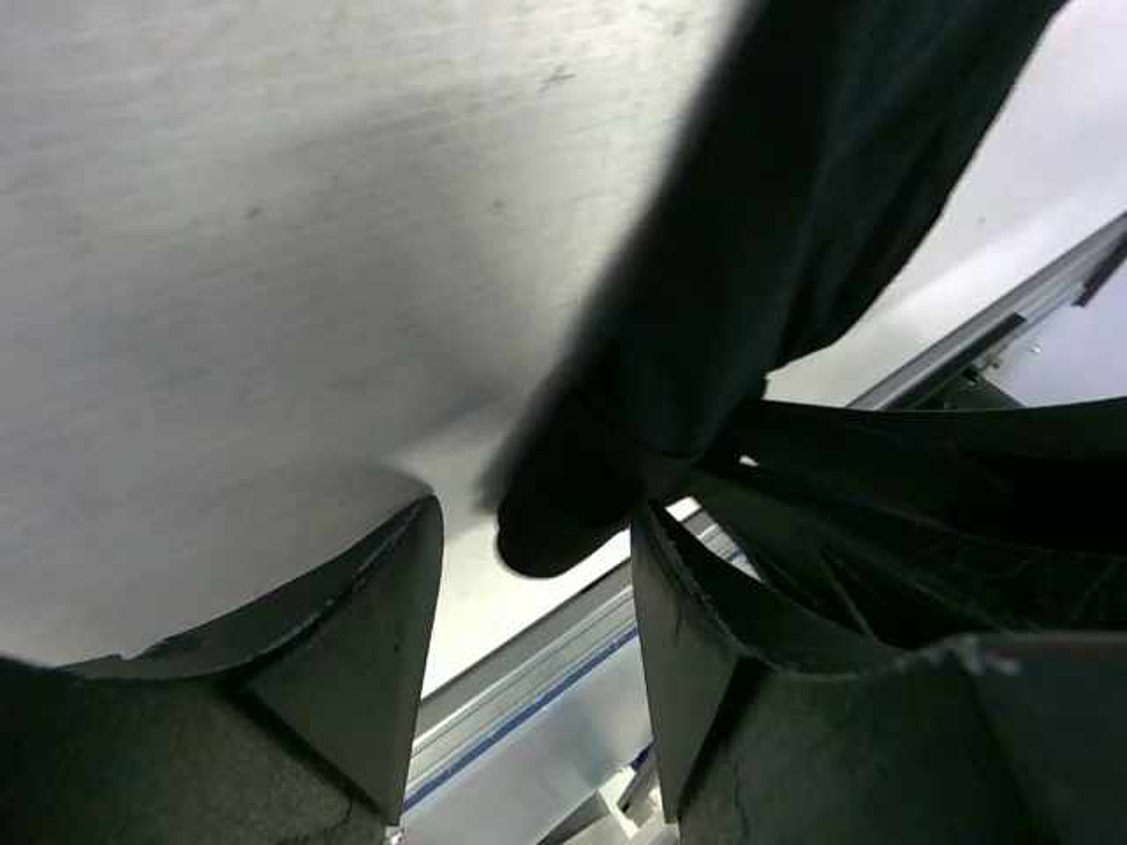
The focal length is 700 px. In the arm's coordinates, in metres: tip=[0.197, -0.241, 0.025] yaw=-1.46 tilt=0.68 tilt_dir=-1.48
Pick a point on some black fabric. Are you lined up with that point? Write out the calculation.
Black fabric: pixel (842, 118)
Where the gripper would land if lowered vertically: (494, 463)
Gap right in the picture: about 0.071 m
Gap up in the picture: about 0.066 m
Picture right, in the arm's axes = (cos(yaw), sin(yaw)) = (cos(-1.46), sin(-1.46)) = (0.111, -0.994)
Picture up, in the arm's axes = (-sin(yaw), cos(yaw)) = (0.994, 0.111)
Move = gap right * picture right + gap up * picture up = 0.071 * (0.111, -0.994) + 0.066 * (0.994, 0.111) = (0.073, -0.063) m
New position = tip + move = (0.197, -0.241) + (0.073, -0.063) = (0.270, -0.304) m
Length of the move = sqrt(0.073^2 + (-0.063)^2) = 0.096 m
Lined up (within 0.02 m)? 0.096 >= 0.02, so no
